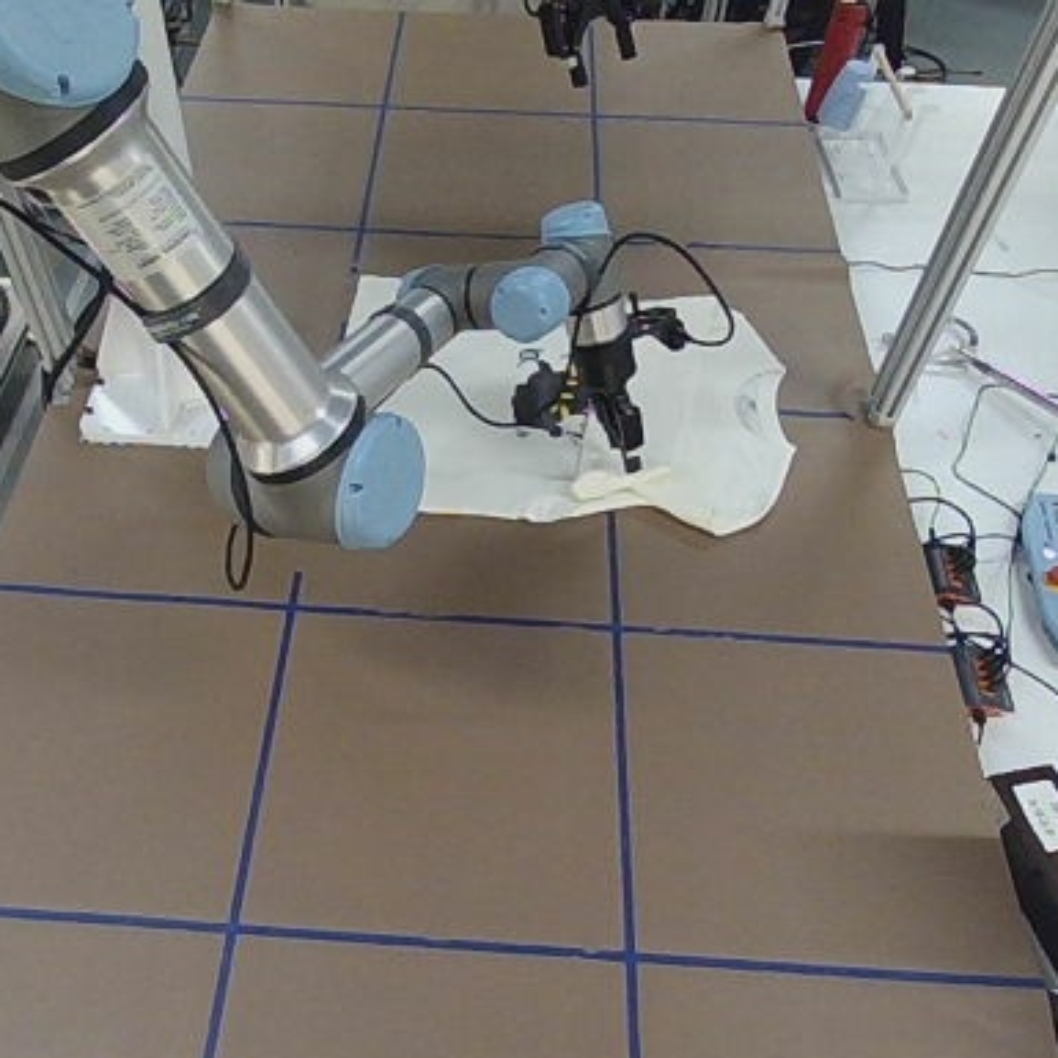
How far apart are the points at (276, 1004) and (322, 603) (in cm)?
48.6
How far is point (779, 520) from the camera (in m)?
1.337
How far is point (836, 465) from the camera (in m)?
1.397
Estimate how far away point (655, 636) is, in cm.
122.7
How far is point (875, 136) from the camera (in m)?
1.938
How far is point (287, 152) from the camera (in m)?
1.851
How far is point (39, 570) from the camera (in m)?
1.276
